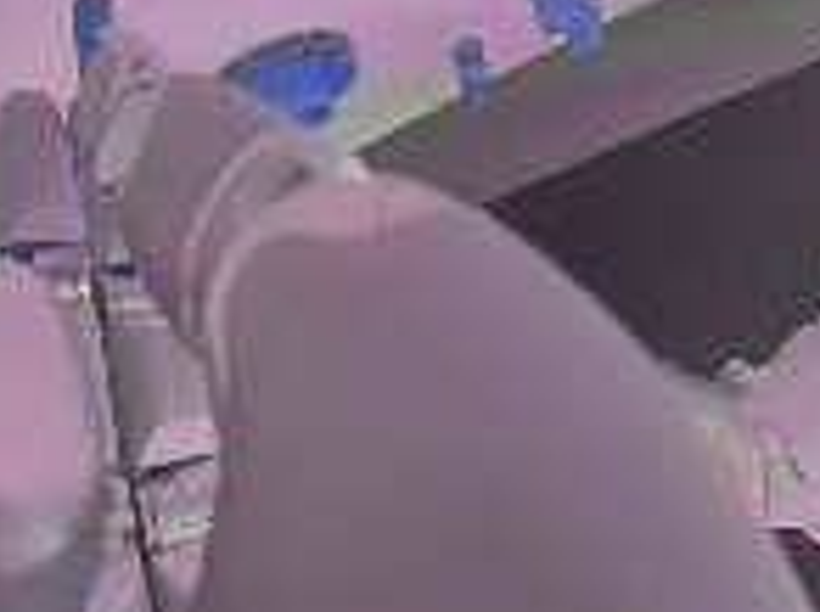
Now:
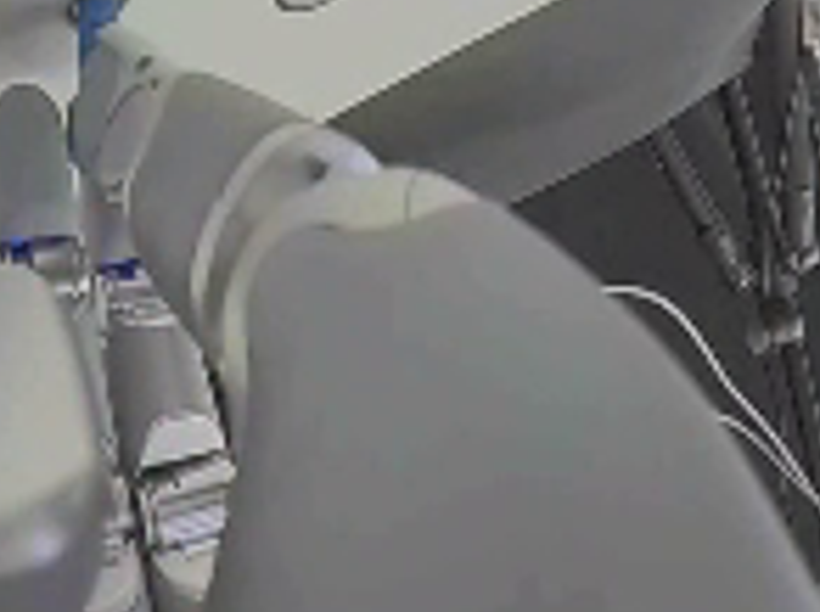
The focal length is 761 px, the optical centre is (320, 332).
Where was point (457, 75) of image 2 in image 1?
out of view
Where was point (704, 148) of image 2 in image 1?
out of view
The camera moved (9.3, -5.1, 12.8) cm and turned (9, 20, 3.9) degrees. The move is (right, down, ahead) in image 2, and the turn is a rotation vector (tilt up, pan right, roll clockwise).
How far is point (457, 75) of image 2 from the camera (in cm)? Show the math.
In image 1: out of view, so can't triangulate
Depth ~ 28.1 cm
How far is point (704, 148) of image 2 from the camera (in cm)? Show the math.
In image 1: out of view, so can't triangulate
Depth ~ 67.0 cm
